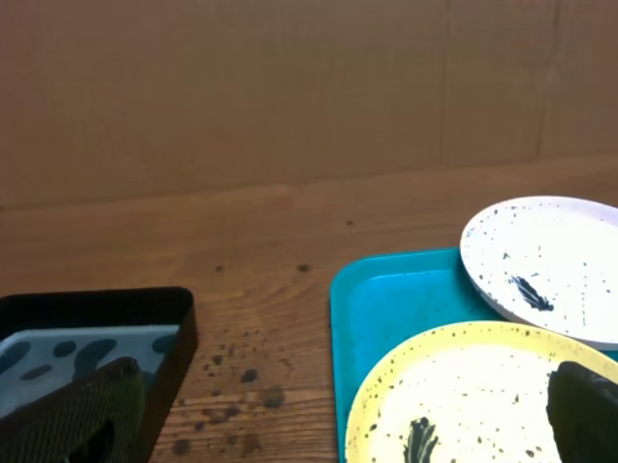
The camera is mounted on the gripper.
> From where this photo was taken, how far away is the surface at (182, 224), in cm? Format: JSON
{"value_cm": 54.3}
> Distance of the surface at (149, 400) from the lens, in cm? Format: JSON
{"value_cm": 26.6}
> The surface at (149, 400) and the surface at (613, 254): distance, in cm? Format: JSON
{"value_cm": 38.9}
